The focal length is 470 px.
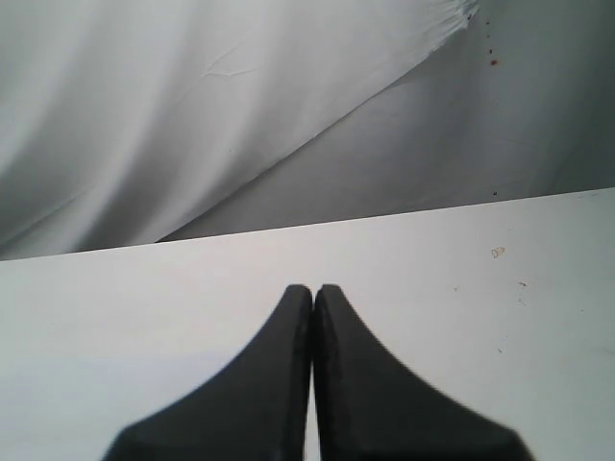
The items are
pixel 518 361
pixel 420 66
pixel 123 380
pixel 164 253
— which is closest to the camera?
pixel 518 361

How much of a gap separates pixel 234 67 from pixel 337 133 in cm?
22.9

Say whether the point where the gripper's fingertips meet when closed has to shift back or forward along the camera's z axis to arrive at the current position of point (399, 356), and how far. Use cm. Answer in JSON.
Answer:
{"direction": "forward", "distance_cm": 29.8}

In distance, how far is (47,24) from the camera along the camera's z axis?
907 millimetres

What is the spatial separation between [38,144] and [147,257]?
48.8 cm

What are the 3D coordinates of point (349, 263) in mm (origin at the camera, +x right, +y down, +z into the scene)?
(52, 65, 580)

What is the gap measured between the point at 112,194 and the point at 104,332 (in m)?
0.55

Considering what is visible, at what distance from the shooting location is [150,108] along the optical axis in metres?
0.95

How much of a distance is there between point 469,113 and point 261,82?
38.3 cm

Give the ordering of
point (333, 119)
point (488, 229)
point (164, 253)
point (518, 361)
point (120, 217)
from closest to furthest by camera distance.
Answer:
point (518, 361), point (488, 229), point (164, 253), point (333, 119), point (120, 217)

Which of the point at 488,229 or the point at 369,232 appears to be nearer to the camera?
the point at 488,229

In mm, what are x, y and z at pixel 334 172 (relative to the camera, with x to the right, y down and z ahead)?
(57, -78, 956)

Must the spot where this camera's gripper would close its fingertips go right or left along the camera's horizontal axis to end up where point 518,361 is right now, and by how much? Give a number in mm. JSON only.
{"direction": "right", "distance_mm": 169}

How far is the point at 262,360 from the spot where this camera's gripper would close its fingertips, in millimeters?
43

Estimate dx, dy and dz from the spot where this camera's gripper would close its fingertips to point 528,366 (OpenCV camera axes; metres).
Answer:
(0.174, 0.089, 0.258)

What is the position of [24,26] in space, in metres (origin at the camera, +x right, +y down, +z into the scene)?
(-0.542, -0.355, 0.917)

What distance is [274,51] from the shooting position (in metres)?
0.86

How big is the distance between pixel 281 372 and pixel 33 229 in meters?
1.27

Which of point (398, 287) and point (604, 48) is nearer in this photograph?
point (398, 287)

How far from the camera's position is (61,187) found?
108.1 centimetres

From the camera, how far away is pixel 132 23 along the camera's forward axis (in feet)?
2.88

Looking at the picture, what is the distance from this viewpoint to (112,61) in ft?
3.00

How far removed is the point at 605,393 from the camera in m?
0.34

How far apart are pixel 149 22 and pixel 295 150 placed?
35.4cm

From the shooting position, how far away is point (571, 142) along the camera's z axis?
82.4 cm

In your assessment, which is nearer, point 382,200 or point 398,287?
point 398,287

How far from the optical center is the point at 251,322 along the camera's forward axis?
1.695ft
